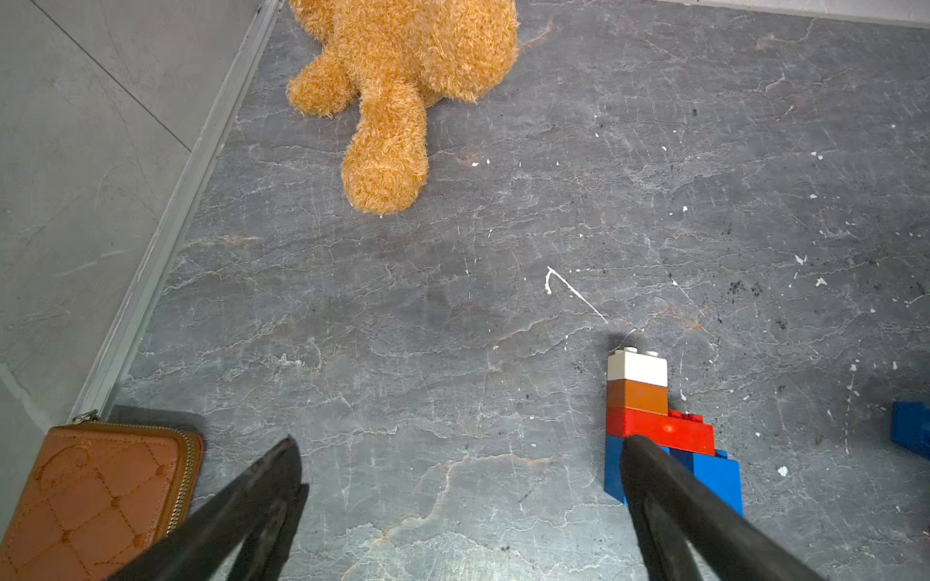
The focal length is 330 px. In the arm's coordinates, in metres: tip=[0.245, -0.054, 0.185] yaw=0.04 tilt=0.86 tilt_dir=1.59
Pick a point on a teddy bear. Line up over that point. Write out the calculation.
Teddy bear: pixel (450, 37)
Where the gripper would land: (460, 435)
Error right in the picture ≈ -0.007 m
Error up in the picture ≈ 0.225 m
Picture right, in the arm's axes = (cos(yaw), sin(yaw)) = (cos(0.04), sin(0.04)) = (0.999, 0.040)
Picture up, in the arm's axes = (-sin(yaw), cos(yaw)) = (-0.040, 0.999)
Move = error right * picture right + error up * picture up = -0.007 * (0.999, 0.040) + 0.225 * (-0.040, 0.999) = (-0.016, 0.224) m
New position = tip + move = (0.245, -0.054) + (-0.016, 0.224) = (0.229, 0.170) m
Length of the move = sqrt((-0.016)^2 + 0.224^2) = 0.225 m
Already lined up (within 0.02 m)? 0.225 >= 0.02, so no
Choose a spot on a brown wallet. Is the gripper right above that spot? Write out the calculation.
Brown wallet: pixel (108, 491)
Where the gripper would land: (460, 435)
Error right in the picture ≈ -0.234 m
Error up in the picture ≈ -0.029 m
Picture right, in the arm's axes = (cos(yaw), sin(yaw)) = (cos(0.04), sin(0.04)) = (0.999, 0.040)
Picture up, in the arm's axes = (-sin(yaw), cos(yaw)) = (-0.040, 0.999)
Move = error right * picture right + error up * picture up = -0.234 * (0.999, 0.040) + (-0.029) * (-0.040, 0.999) = (-0.233, -0.038) m
New position = tip + move = (0.245, -0.054) + (-0.233, -0.038) = (0.012, -0.092) m
Length of the move = sqrt((-0.233)^2 + (-0.038)^2) = 0.236 m
Lined up (within 0.02 m)? 0.236 >= 0.02, so no
